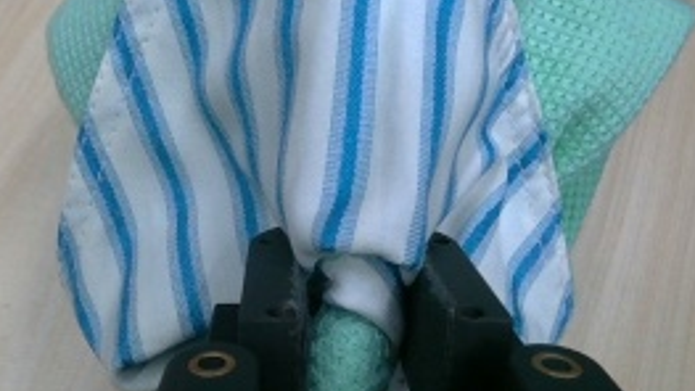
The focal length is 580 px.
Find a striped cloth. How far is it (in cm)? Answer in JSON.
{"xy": [313, 101], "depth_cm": 8.4}
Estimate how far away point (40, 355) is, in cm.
18.3
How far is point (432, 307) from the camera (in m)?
0.081
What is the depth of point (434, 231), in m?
0.096
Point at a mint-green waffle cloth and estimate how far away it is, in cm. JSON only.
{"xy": [603, 22], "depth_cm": 10.3}
